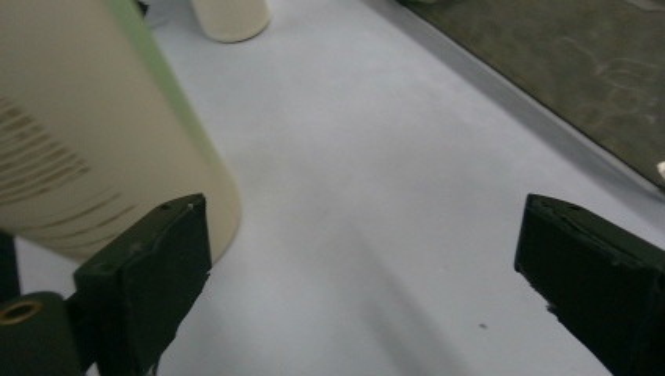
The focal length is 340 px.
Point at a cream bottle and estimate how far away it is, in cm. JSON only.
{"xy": [232, 18], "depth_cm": 25.2}
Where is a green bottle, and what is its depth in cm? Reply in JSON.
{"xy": [85, 133], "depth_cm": 9.2}
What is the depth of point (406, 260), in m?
0.168
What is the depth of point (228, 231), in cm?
17.3
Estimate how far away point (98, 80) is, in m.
0.090
